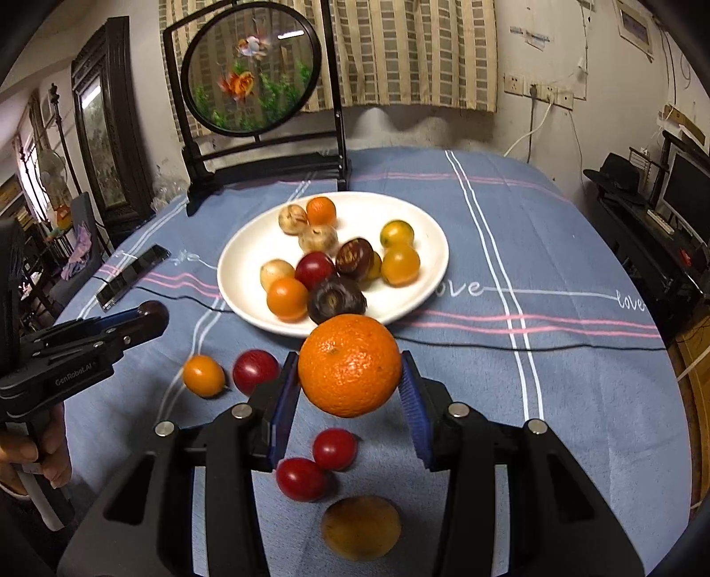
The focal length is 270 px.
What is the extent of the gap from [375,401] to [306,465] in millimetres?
86

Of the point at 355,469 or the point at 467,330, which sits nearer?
the point at 355,469

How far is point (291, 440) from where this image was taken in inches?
6.85

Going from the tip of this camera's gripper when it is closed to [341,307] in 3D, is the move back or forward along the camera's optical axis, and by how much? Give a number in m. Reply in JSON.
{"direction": "forward", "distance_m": 0.083}

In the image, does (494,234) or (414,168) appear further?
(414,168)

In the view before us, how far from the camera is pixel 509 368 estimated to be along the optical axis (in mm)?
189

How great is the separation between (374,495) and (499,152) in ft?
3.963

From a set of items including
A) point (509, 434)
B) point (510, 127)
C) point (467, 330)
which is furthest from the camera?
point (510, 127)

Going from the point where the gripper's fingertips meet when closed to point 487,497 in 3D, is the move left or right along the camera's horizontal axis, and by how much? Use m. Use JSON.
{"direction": "right", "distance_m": 0.029}

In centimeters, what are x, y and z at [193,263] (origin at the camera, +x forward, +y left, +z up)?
(33.3, 22.0, 3.6)

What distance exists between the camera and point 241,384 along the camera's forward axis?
0.185m

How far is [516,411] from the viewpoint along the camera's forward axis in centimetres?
16.3

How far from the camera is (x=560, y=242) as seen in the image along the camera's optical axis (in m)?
0.289

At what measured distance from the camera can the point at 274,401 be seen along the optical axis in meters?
0.082

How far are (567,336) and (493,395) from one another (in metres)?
0.100

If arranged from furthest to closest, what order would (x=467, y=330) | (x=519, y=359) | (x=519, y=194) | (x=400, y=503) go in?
(x=519, y=194), (x=467, y=330), (x=519, y=359), (x=400, y=503)

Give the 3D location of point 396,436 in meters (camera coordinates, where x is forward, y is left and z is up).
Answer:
(0.168, -0.031, -0.102)

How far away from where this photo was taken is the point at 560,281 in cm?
24.0

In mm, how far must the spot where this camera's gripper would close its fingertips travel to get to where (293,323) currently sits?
130

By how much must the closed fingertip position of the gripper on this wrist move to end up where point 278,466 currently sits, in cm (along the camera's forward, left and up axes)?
(1.2, 4.7, -7.4)

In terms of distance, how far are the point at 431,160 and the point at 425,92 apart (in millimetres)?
546

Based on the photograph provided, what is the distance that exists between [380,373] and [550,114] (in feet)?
4.194

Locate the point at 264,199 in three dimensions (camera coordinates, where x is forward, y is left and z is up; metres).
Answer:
(0.479, 0.165, 0.171)

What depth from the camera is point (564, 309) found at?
213 millimetres

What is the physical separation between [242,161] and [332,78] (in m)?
0.961

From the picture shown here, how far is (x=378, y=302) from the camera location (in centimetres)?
26.0

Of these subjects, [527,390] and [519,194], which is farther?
[519,194]
